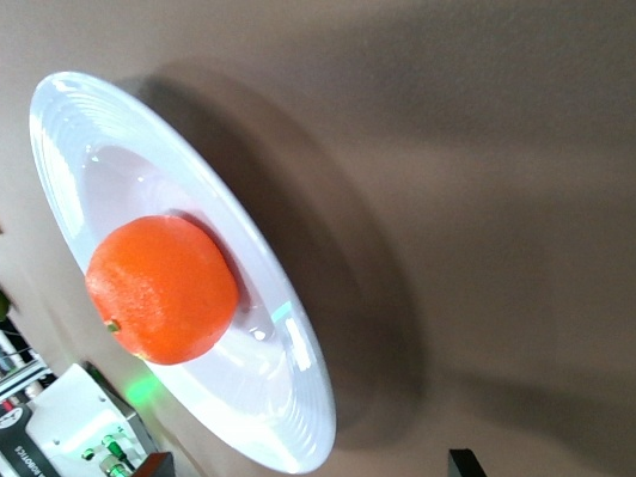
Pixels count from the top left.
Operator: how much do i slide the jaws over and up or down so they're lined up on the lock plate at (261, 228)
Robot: I'd need a view that shows the lock plate, and this one doesn't.
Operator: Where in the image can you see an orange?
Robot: (161, 289)
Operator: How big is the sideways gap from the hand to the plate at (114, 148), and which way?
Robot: Left 9.1 centimetres
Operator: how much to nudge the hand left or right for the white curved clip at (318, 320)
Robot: This image doesn't seem to have a white curved clip in it.
